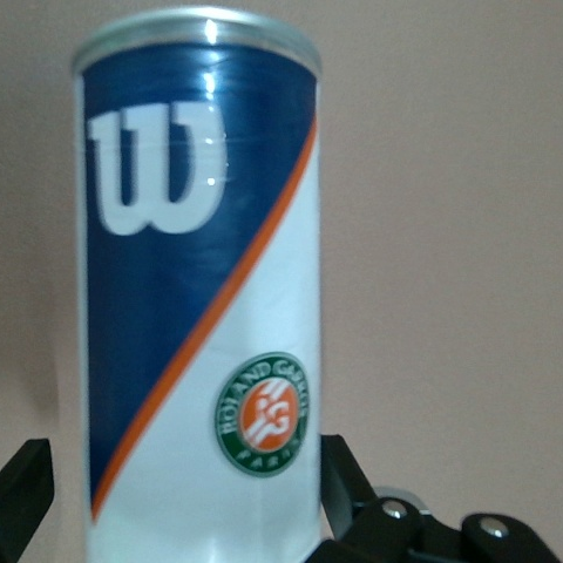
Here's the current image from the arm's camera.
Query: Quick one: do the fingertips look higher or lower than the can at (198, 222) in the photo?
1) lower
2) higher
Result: 1)
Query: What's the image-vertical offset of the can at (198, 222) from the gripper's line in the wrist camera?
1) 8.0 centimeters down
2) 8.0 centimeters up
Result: 2)
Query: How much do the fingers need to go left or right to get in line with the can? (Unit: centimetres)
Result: 0.6 centimeters to the right
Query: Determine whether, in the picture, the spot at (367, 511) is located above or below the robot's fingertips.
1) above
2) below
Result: 2)
